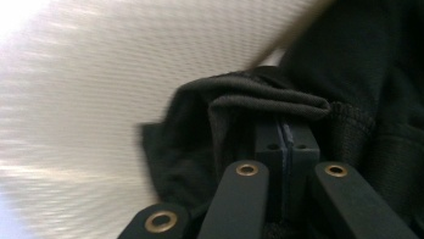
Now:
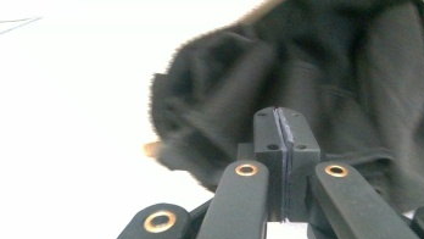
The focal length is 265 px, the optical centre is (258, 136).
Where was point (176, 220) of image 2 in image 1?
on the gripper
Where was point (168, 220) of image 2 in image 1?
on the gripper
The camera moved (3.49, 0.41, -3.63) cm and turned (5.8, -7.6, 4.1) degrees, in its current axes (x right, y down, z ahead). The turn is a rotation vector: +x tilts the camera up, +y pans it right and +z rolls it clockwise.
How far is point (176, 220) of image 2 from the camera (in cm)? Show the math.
Match in image 1: it moves with the camera, so can't triangulate
Estimated depth ~ 6.0 cm
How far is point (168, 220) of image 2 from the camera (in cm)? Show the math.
Match in image 1: it moves with the camera, so can't triangulate
Estimated depth ~ 6.2 cm
